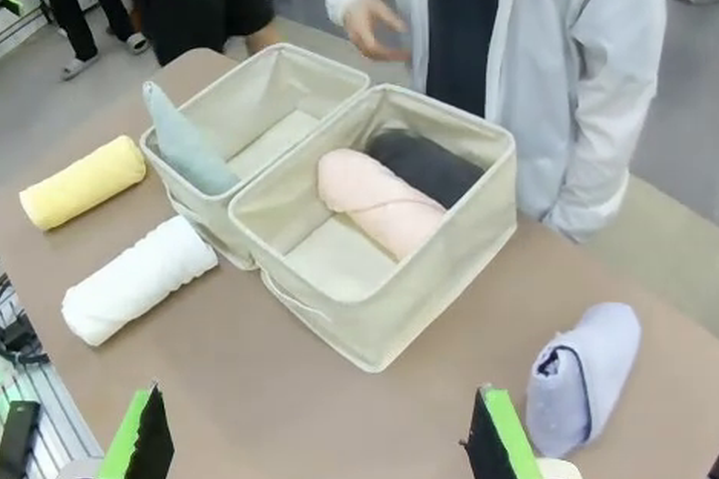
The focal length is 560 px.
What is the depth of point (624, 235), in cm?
163.1
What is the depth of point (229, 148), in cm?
87.7
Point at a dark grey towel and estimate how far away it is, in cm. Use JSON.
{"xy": [422, 163], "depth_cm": 68.5}
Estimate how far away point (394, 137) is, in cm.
71.6
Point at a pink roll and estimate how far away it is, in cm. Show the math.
Location: (396, 214)
Edges: (356, 223), (393, 174)
Span in the image = sqrt((393 - 356)^2 + (223 - 174)^2) = 61 px
Actual span ≈ 7.5 cm
Depth = focal length * actual span / span in the image = 560 * 7.5 / 61 = 68.9 cm
